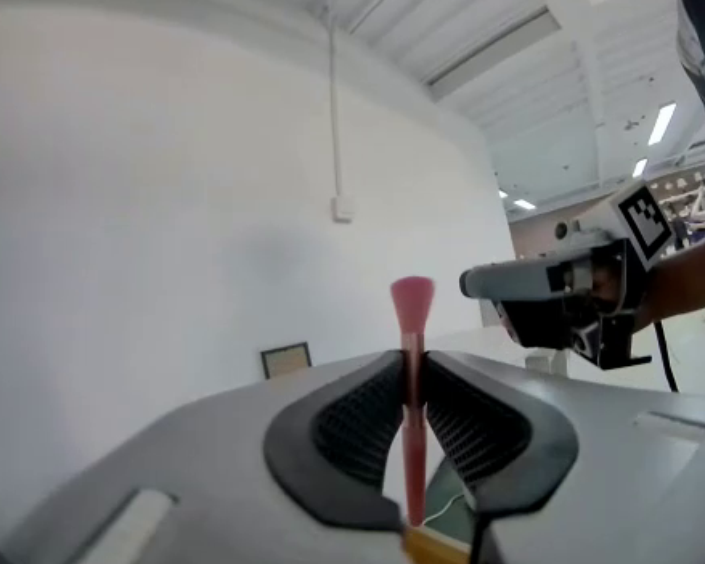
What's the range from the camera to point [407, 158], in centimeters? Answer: In camera coordinates, point [407, 158] has a depth of 147.6 centimeters.
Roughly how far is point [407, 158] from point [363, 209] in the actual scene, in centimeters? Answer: From point [407, 158] to point [363, 209] it is 63.3 centimeters.
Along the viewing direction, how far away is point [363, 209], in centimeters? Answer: Point [363, 209] appears at a camera distance of 119.0 centimeters.
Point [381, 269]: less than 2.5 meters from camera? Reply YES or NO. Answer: YES
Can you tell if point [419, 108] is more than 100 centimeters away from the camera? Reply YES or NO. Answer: YES
